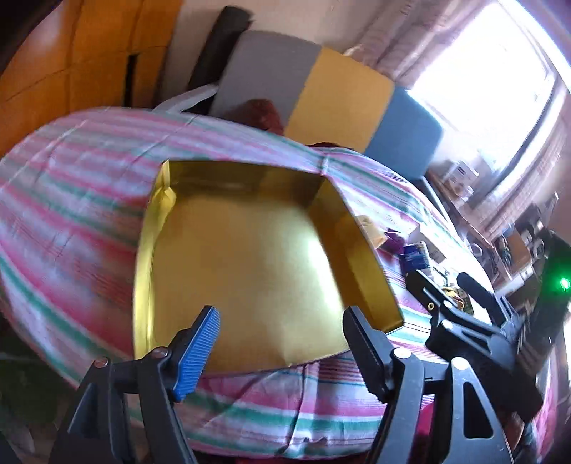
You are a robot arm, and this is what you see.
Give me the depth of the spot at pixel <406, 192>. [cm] It's 53.0 cm away.
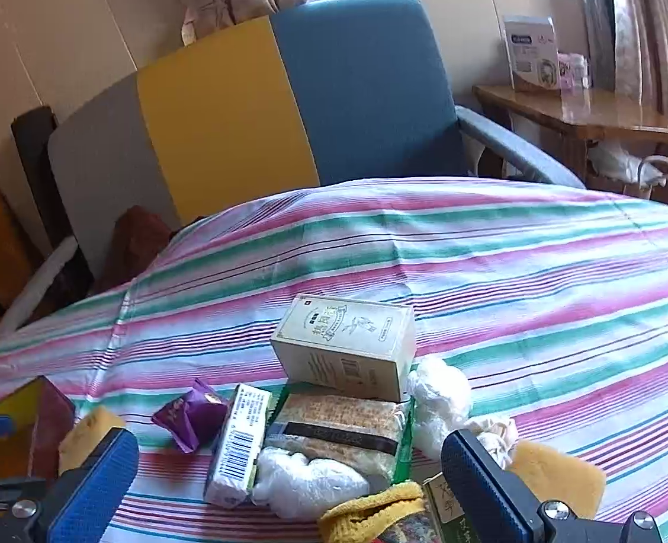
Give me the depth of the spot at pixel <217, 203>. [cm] It's 90.9 cm away.
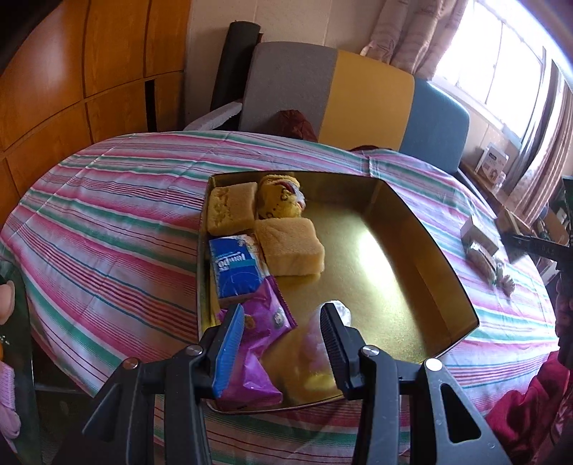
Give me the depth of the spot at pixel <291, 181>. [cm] It's 28.1 cm away.
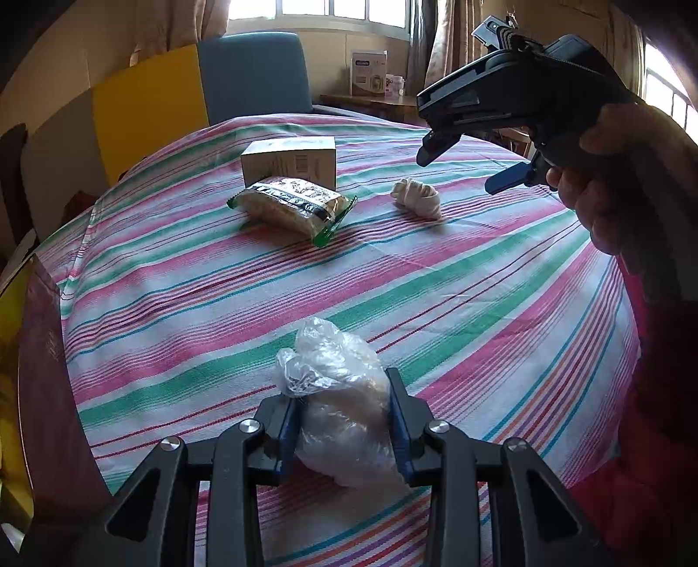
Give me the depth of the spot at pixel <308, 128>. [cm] It's 38.6 cm away.
